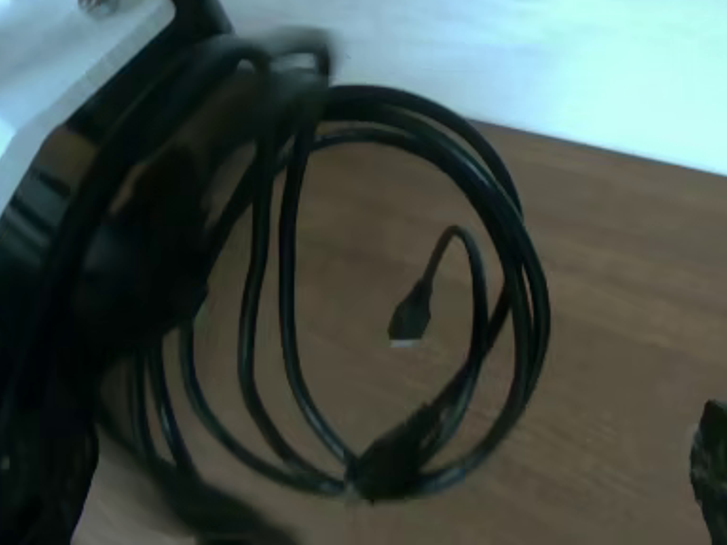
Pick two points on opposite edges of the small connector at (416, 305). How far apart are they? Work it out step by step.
Actual size ≈ 5.4 cm
Endpoints: (398, 346), (427, 282)
Size in the image = sqrt((427 - 398)^2 + (346 - 282)^2) = 70 px
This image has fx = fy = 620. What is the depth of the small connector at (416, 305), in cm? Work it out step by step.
Distance = focal length * actual size / size in the image = 620 * 5.4 / 70 = 47.8 cm
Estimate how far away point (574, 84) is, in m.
0.468
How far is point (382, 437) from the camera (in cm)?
42.6
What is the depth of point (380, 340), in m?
0.466
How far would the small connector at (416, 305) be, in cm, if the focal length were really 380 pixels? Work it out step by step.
Distance = focal length * actual size / size in the image = 380 * 5.4 / 70 = 29.3 cm
